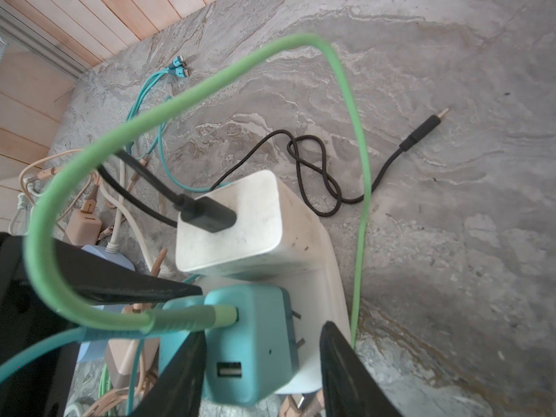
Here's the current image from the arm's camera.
[request] point x=407, y=238 further from lens than the white socket at x=323, y=306
A. Yes B. No
[reply] A. Yes
[request] Quick one: depth of point x=524, y=303?
A. 17.4 cm B. 11.8 cm C. 8.0 cm
[reply] B. 11.8 cm
[request] Give the depth of point x=419, y=53 relative to the camera.
A. 16.9 cm B. 41.9 cm C. 26.6 cm
[reply] A. 16.9 cm
[request] Need the closer of point x=321, y=358 and point x=492, y=392 to the camera.
A. point x=492, y=392 B. point x=321, y=358
[reply] B. point x=321, y=358
[request] how far between point x=237, y=242 and the white socket at x=323, y=306
A. 11.7 cm B. 22.1 cm C. 6.1 cm
[reply] C. 6.1 cm
